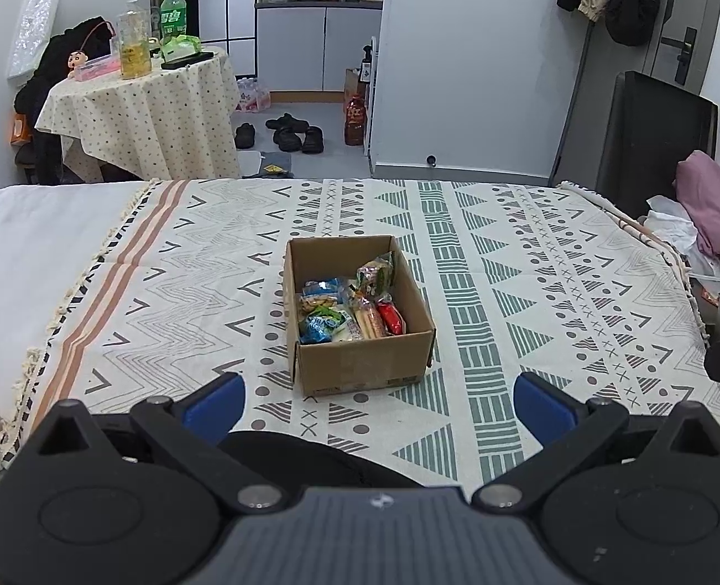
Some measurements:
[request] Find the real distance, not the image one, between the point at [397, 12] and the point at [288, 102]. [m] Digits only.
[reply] 1.48
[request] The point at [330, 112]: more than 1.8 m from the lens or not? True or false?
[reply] true
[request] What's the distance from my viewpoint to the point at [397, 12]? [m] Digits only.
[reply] 1.42
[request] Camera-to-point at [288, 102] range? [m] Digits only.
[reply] 2.72
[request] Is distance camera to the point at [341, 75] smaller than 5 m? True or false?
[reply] true
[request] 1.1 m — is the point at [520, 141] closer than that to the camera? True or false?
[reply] false
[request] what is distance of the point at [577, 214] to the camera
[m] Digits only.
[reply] 0.83
